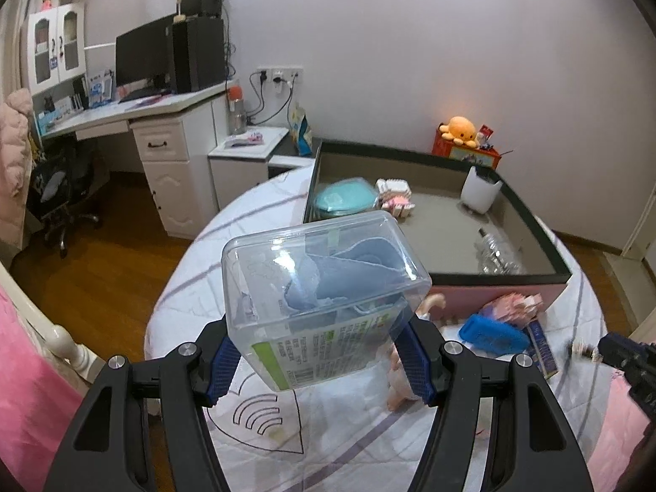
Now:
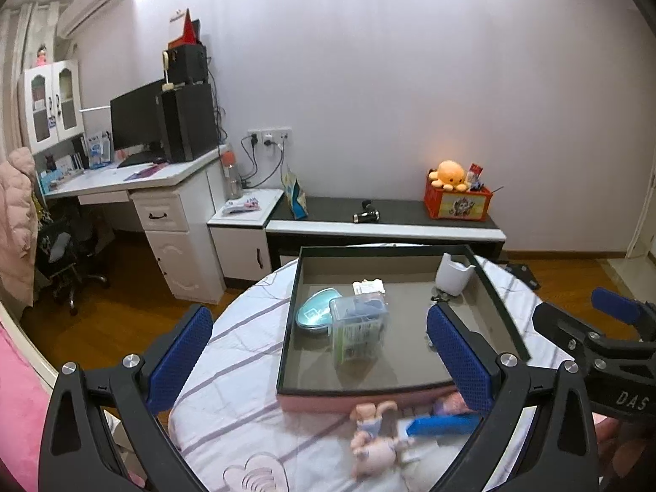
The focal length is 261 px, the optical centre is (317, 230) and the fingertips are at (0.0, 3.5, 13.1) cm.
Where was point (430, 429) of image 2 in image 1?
[485, 334]
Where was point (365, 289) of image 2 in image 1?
[390, 186]
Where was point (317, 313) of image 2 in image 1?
[339, 199]
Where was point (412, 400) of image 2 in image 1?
[457, 305]
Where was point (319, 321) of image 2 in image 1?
[342, 206]
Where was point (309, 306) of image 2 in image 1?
[329, 192]
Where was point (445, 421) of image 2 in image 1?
[501, 328]
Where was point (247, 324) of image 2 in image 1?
[254, 216]
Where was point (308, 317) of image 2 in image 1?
[329, 202]
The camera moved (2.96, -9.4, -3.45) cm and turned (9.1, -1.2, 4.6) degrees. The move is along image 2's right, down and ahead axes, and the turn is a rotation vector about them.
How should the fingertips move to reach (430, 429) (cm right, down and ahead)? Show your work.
In image 1: (485, 334)
Lens distortion: large, but it has little effect on this depth
With the camera's turn undone = (485, 334) rotated by (-9.1, 1.2, -4.6) degrees = (517, 372)
Shift in x = 517 - 430 = 87 px
Pixels from centre = 517 - 317 = 200 px
Depth = (focal length × move right - pixels from centre × move ahead) / shift = (261 × 2.96 - 200 × (-3.45)) / 87 = (772.56 - (-690)) / 87 = 1462.56 / 87 = 16.8 cm
Right of the camera ≈ 10.2 cm
Down from the camera ≈ 18.1 cm
From the fingertips = (right, down, depth) - fingertips = (10.2, 18.1, 16.8) - (0.0, 3.5, 13.1) = (10.2, 14.6, 3.7) cm
Between the fingers? no
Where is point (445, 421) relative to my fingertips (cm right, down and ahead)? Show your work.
In image 1: (501, 328)
Lens distortion: large, but it has little effect on this depth
With the camera's turn undone = (501, 328) rotated by (-9.1, 1.2, -4.6) degrees = (533, 363)
Shift in x = 533 - 445 = 88 px
Pixels from centre = 533 - 317 = 216 px
Depth = (focal length × move right - pixels from centre × move ahead) / shift = (261 × 2.96 - 216 × (-3.45)) / 88 = (772.56 - (-745.2)) / 88 = 1517.76 / 88 = 17.2 cm
Right of the camera ≈ 12.0 cm
Down from the camera ≈ 18.0 cm
From the fingertips = (right, down, depth) - fingertips = (12.0, 18.0, 17.2) - (0.0, 3.5, 13.1) = (12.0, 14.5, 4.1) cm
Between the fingers? no
